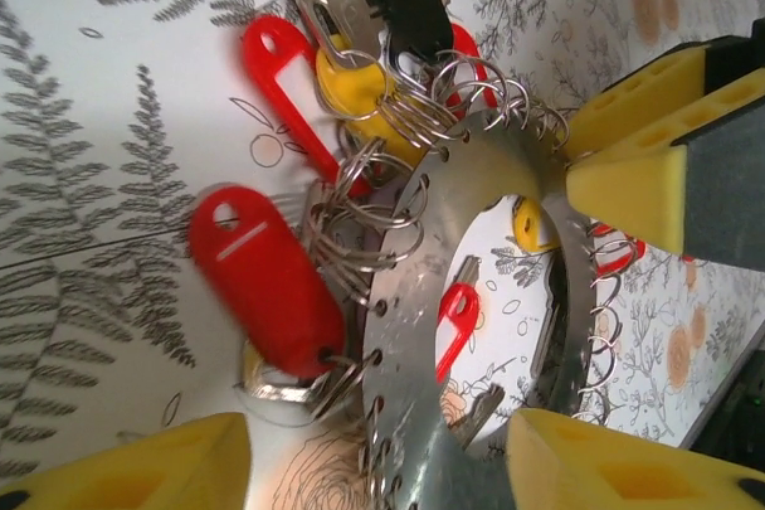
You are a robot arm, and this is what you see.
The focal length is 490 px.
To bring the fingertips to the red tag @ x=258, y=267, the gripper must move 2.6 centimeters to the left, 2.2 centimeters up and 2.6 centimeters forward.
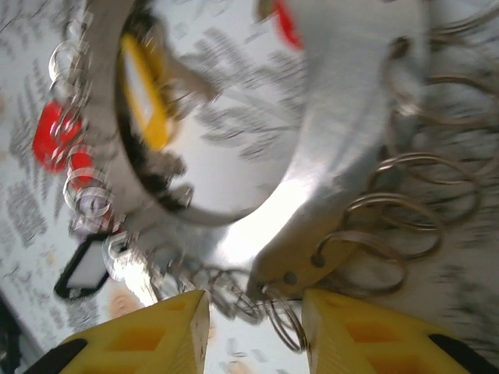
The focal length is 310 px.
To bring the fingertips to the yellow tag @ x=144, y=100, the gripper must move 4.3 centimeters to the left, 5.2 centimeters up and 5.3 centimeters forward.
